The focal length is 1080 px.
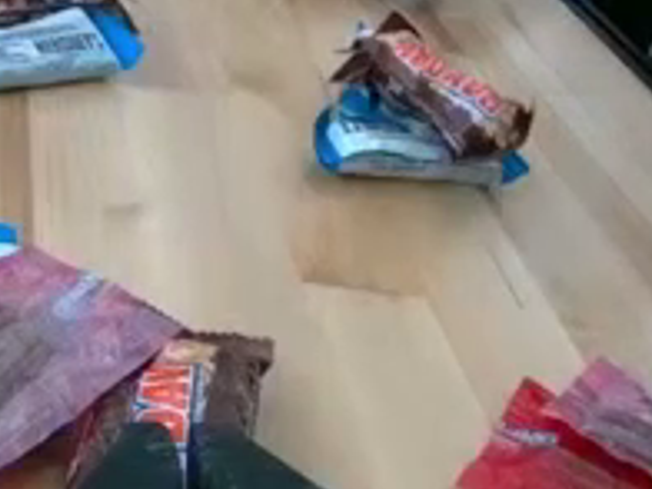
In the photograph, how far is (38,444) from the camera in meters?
0.245

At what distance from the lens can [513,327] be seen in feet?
1.228

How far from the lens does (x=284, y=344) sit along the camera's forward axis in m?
0.330

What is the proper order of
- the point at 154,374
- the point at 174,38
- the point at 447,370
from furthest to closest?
the point at 174,38 → the point at 447,370 → the point at 154,374

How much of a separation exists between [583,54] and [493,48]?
0.058 metres

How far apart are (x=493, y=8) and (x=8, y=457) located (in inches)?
18.27

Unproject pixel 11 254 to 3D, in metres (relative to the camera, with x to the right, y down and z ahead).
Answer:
(-0.090, 0.003, 0.300)

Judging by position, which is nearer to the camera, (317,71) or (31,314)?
(31,314)

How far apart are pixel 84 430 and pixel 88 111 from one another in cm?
17.7

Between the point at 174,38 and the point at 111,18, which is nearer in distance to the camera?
the point at 111,18

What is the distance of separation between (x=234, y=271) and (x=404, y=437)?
7.9cm

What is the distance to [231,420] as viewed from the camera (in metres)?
0.285

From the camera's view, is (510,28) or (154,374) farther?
(510,28)

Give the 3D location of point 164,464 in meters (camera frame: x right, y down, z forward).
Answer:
(-0.014, 0.019, 0.092)

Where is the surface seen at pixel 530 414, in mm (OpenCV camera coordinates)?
(57, 49, 331)

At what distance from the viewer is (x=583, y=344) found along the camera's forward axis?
38.0 cm

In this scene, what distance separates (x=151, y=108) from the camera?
42.6 centimetres

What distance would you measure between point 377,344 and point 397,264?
0.047 meters

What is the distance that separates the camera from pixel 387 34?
46.3cm

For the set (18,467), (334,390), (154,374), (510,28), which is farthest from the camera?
(510,28)

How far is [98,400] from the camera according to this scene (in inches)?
10.68

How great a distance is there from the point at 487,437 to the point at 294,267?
8.3 cm

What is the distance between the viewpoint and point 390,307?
0.362 metres
